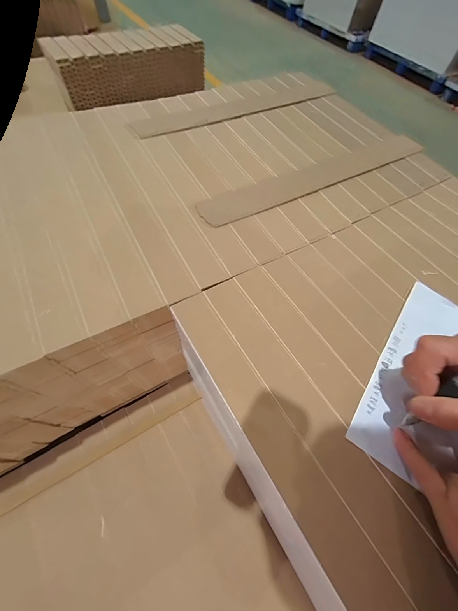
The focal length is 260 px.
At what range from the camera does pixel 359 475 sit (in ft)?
0.700

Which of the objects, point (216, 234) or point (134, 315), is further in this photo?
point (216, 234)

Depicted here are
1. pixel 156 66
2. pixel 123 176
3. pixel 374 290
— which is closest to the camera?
pixel 374 290

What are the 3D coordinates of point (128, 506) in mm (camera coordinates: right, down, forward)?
(-146, 292, 384)

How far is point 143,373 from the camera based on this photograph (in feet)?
1.297

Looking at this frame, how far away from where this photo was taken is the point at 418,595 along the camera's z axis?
18.0 centimetres

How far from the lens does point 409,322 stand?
0.290m

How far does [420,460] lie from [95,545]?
1.347ft

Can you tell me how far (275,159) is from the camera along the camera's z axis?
428mm

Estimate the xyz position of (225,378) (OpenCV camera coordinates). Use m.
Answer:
(-0.003, 0.068, 0.245)

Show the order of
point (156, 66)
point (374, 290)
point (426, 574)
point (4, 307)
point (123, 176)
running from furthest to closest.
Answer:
point (156, 66)
point (123, 176)
point (374, 290)
point (4, 307)
point (426, 574)

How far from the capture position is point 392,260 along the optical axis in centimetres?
34.0

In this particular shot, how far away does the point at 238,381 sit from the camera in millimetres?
245

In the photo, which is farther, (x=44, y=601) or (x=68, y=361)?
(x=44, y=601)

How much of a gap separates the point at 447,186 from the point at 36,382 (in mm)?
630

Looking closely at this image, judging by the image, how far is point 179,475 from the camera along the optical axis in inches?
16.25

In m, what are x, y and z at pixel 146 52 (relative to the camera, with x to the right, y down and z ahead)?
(-0.259, -0.790, 0.822)

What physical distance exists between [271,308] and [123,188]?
26.4 centimetres

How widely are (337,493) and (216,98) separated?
0.651m

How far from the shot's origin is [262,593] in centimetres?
34.8

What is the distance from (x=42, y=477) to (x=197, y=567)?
256mm

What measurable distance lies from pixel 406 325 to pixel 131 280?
30.6 cm
